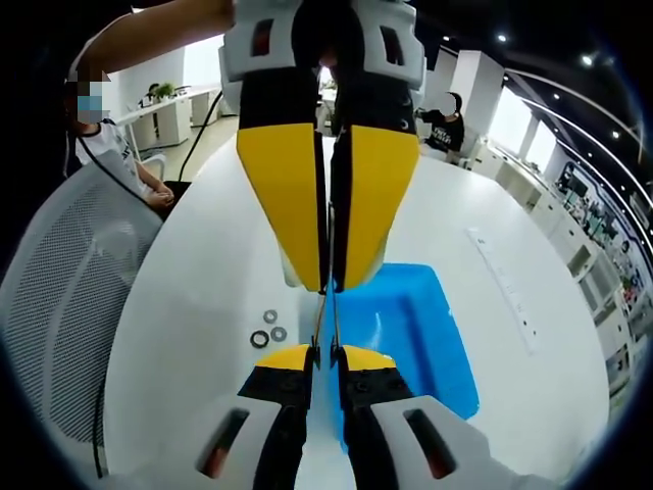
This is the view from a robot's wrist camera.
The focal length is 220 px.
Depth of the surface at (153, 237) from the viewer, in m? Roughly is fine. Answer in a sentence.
Relative to the camera, the surface at (153, 237) sits at a depth of 0.25 m.

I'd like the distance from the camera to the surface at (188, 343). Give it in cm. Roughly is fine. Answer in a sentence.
Looking through the camera, the surface at (188, 343) is about 17 cm away.

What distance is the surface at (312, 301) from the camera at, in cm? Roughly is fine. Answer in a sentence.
Looking through the camera, the surface at (312, 301) is about 23 cm away.

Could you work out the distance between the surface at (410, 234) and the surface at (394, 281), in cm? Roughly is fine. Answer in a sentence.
Measured in 3D, the distance from the surface at (410, 234) to the surface at (394, 281) is 15 cm.

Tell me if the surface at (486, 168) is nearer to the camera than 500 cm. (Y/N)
Y

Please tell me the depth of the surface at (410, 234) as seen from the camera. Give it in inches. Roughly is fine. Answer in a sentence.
The distance between the lens and the surface at (410, 234) is 14 in.

